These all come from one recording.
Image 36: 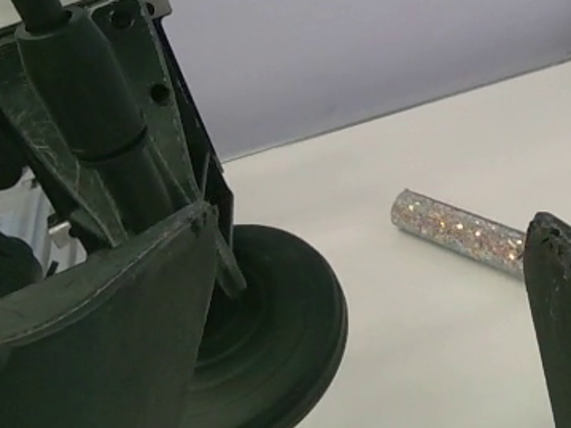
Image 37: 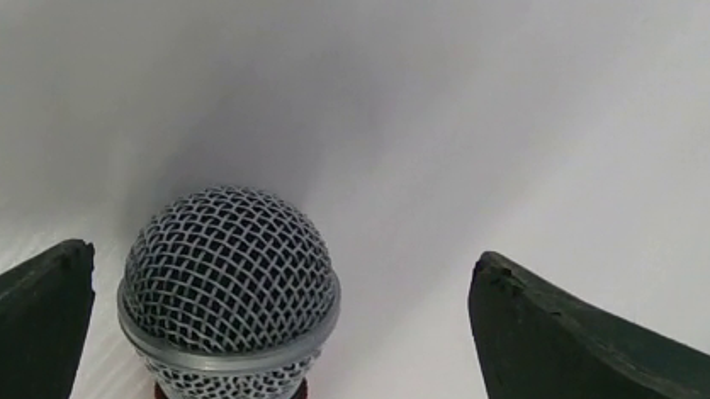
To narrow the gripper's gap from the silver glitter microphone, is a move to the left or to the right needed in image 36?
Right.
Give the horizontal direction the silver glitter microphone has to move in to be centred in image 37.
Right.
